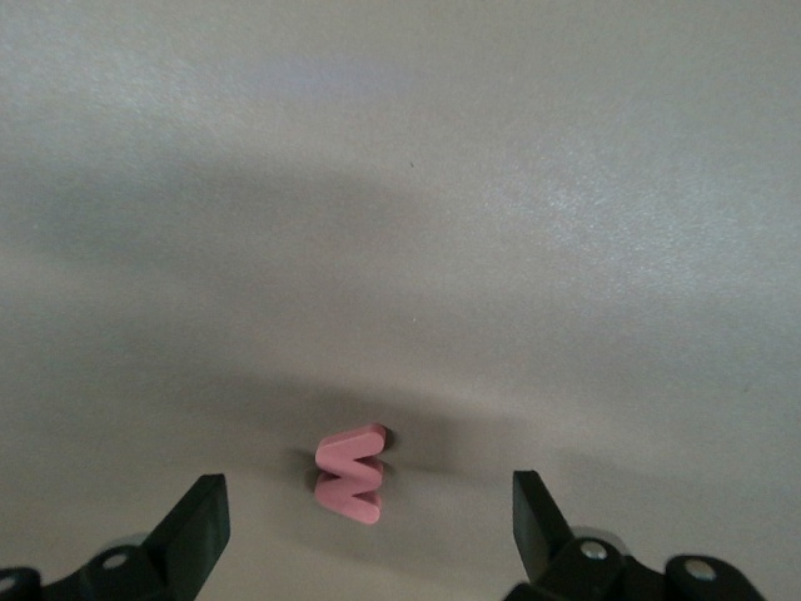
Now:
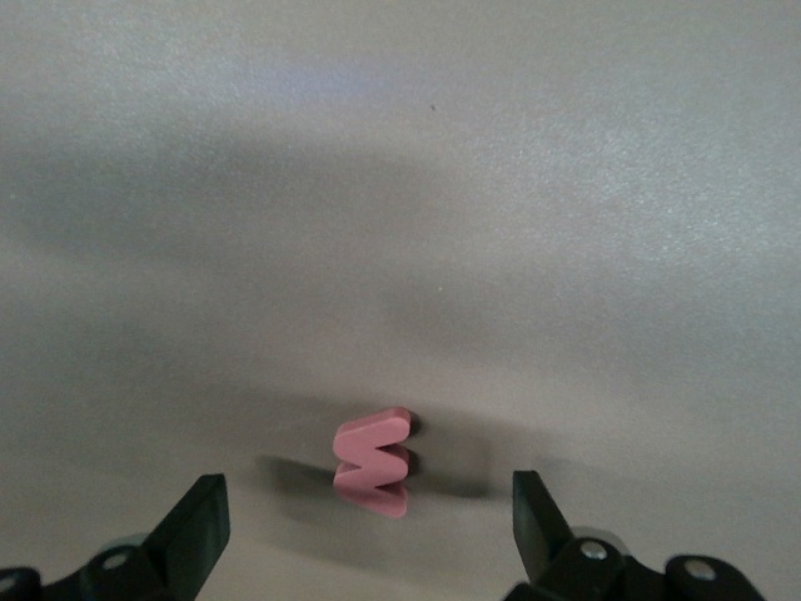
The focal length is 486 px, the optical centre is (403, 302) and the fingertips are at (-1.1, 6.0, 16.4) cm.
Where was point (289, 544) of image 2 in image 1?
[284, 536]
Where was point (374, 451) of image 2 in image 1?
[352, 462]
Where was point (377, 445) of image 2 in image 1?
[355, 457]
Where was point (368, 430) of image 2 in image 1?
[347, 443]
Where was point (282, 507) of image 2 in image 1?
[278, 502]
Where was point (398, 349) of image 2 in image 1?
[377, 371]
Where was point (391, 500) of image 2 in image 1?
[366, 507]
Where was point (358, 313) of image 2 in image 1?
[342, 338]
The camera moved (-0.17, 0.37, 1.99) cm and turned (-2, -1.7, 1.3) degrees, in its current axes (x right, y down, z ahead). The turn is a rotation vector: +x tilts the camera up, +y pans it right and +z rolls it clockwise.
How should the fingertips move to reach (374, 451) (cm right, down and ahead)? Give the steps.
In image 1: (352, 462)
Lens distortion: small
Without the rotation = (352, 462) rotated by (2, 1.7, -1.3) degrees = (370, 444)
Shift in y = 444 - 451 = -7 px, too small to triangulate
Depth by eye ≈ 15.2 cm
Right of the camera = (x - centre x) * depth / focal length = (374 - 403) * 15.2 / 486 = -0.9 cm
Down from the camera = (y - centre y) * depth / focal length = (451 - 302) * 15.2 / 486 = 4.7 cm
From the fingertips = (right, down, depth) - fingertips = (-0.9, 4.7, 15.2) - (-1.1, 6.0, 16.4) = (0.2, -1.3, -1.2) cm
Between the fingers? maybe
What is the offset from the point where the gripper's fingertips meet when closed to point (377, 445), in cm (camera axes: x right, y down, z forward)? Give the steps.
In image 1: (355, 457)
Lens distortion: small
Without the rotation = (355, 457) rotated by (2, 1.7, -1.3) degrees = (373, 439)
Shift in y = 439 - 445 = -6 px, too small to triangulate
Depth by eye ≈ 15.1 cm
Right of the camera = (x - centre x) * depth / focal length = (377 - 403) * 15.1 / 486 = -0.8 cm
Down from the camera = (y - centre y) * depth / focal length = (445 - 302) * 15.1 / 486 = 4.4 cm
From the fingertips = (right, down, depth) - fingertips = (-0.8, 4.4, 15.1) - (-1.1, 6.0, 16.4) = (0.3, -1.6, -1.3) cm
Between the fingers? maybe
